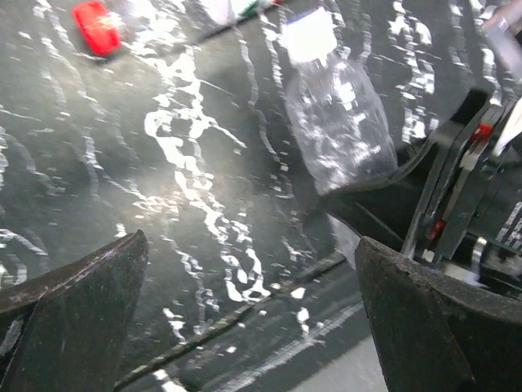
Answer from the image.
| lateral correction for the bottle at (160, 28) | Left |
| depth of the bottle at (160, 28) | 28.7 cm |
